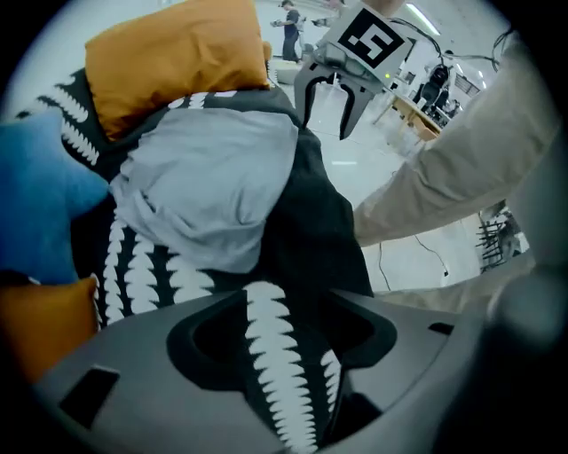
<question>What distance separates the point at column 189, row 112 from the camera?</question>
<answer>The camera is 0.195 m from the point at column 189, row 112.</answer>
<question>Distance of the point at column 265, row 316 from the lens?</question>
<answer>The camera is 0.161 m from the point at column 265, row 316.</answer>
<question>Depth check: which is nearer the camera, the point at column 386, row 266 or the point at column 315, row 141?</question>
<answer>Looks like the point at column 315, row 141.</answer>
